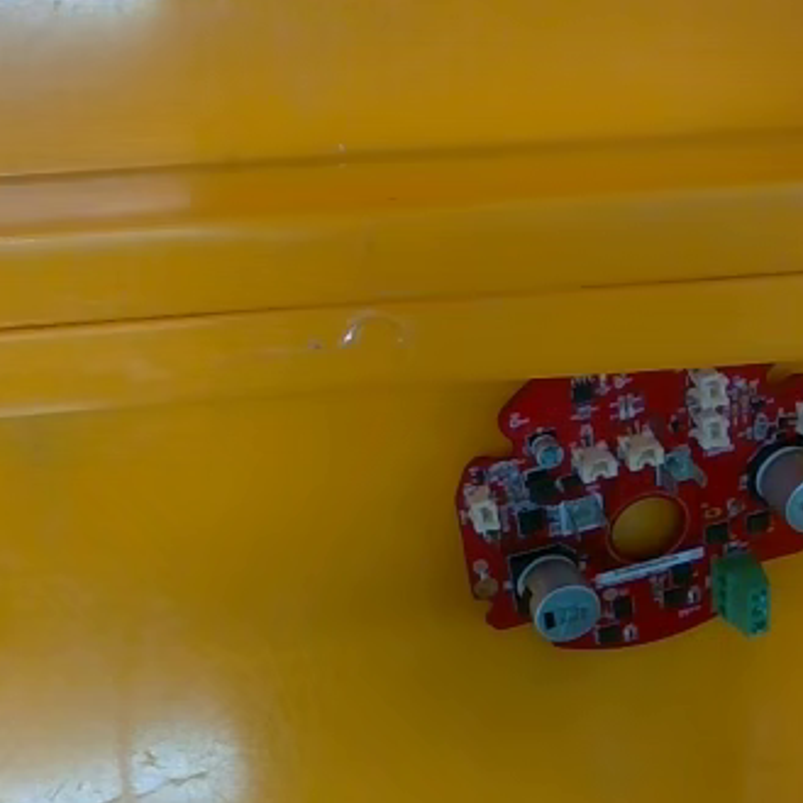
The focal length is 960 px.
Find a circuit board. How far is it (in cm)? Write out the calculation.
Location: (569, 462)
Edge pixels: (460, 519), (762, 501)
Apparent size = √((762 - 460)² + (519 - 501)²) = 303 px
Physical size ≈ 7.6 cm
Distance = focal length × physical size / apparent size = 960 × 7.6 / 303 = 24.1 cm
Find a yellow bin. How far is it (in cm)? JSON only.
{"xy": [125, 245], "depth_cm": 15.3}
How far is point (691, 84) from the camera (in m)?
0.209
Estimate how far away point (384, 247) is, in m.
0.155
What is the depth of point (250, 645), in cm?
25.1
